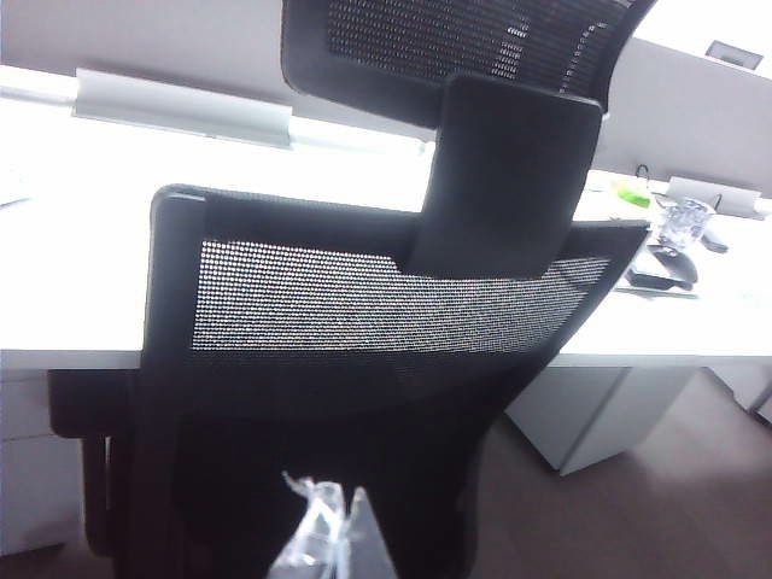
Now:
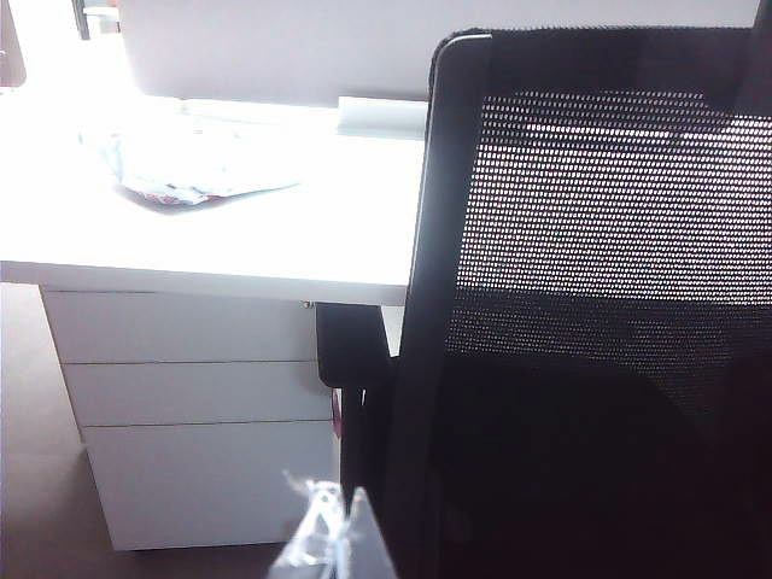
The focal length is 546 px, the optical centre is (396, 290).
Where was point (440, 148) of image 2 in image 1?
[163, 280]
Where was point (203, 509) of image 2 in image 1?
out of view
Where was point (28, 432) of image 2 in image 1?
out of view
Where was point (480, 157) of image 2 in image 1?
[202, 283]
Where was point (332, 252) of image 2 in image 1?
[57, 306]
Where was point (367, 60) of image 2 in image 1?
[109, 30]
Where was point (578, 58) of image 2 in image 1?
[285, 224]
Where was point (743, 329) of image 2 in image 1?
[428, 386]
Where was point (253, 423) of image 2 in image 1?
out of view
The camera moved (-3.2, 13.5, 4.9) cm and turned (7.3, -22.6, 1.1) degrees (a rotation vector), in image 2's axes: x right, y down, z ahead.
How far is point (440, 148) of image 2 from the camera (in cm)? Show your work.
In image 1: (163, 280)
Lens distortion: small
Corrected for the turn = (163, 280) rotated by (-7.3, 22.6, -1.1) degrees = (391, 351)
Parallax in y = 351 - 148 = 203 px
Pixels from centre = 351 - 290 = 61 px
Depth = (focal length * move down - pixels from centre * move ahead) / parallax = (546 * 13.5 - 61 * 4.9) / 203 = (7371 - 298.9) / 203 = 7072.1 / 203 = 34.8 cm
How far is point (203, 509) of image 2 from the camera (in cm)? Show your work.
In image 1: out of view, so can't triangulate
Depth ≈ 104.3 cm
